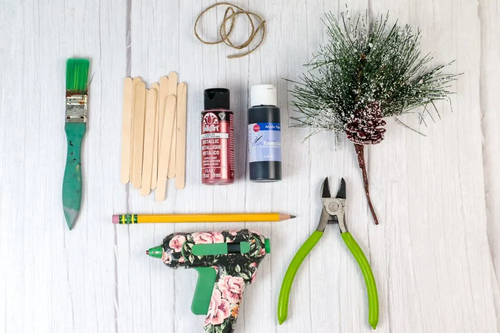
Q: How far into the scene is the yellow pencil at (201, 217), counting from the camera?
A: The camera is 24.0 in from the yellow pencil at (201, 217).
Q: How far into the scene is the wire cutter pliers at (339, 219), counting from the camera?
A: The camera is 24.0 in from the wire cutter pliers at (339, 219).
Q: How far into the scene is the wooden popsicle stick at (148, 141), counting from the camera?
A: The camera is 24.5 in from the wooden popsicle stick at (148, 141).
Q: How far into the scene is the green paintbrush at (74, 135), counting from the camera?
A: The camera is 24.4 in from the green paintbrush at (74, 135).
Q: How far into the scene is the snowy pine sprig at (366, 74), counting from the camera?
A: The camera is 23.2 in from the snowy pine sprig at (366, 74).
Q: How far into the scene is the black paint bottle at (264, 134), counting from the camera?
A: The camera is 23.5 in from the black paint bottle at (264, 134).
